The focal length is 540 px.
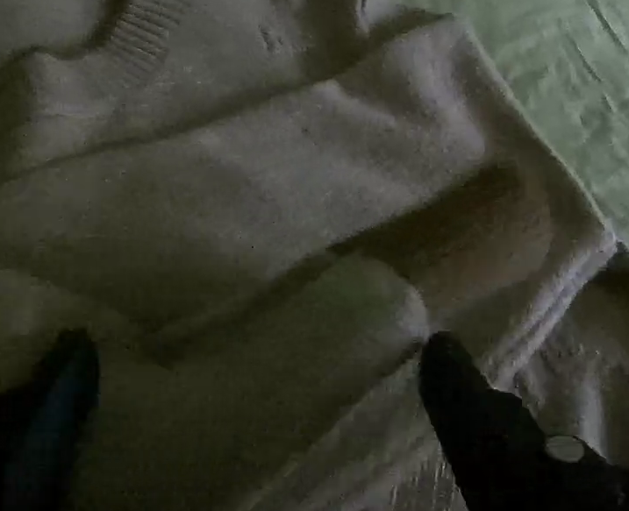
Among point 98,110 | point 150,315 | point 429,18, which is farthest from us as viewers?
point 429,18

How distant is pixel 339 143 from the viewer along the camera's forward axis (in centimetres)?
23.3

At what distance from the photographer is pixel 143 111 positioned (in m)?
0.198

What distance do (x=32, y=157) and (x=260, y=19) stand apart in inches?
5.60

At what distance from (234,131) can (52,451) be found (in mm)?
154

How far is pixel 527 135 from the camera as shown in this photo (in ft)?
0.889

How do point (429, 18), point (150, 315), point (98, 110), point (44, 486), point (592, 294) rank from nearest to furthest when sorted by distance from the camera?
point (44, 486) → point (150, 315) → point (98, 110) → point (592, 294) → point (429, 18)

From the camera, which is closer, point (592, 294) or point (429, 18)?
point (592, 294)

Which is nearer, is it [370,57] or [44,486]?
[44,486]

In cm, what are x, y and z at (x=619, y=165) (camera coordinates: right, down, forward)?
(19.7, -5.2, 30.6)

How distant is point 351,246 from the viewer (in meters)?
0.203

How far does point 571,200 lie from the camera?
0.247 m

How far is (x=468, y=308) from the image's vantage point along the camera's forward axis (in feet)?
0.650

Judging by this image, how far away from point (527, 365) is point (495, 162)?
10.1 cm

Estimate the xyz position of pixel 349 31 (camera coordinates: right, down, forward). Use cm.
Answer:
(2.0, -11.4, 26.2)

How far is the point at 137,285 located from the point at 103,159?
0.152 feet

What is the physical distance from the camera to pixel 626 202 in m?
0.288

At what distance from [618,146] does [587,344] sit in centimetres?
16.5

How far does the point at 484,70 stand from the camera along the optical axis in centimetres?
28.7

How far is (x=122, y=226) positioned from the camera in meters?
0.164

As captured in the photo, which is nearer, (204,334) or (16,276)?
(16,276)

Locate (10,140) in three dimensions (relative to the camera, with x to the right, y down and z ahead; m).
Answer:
(-0.097, -0.035, 0.152)
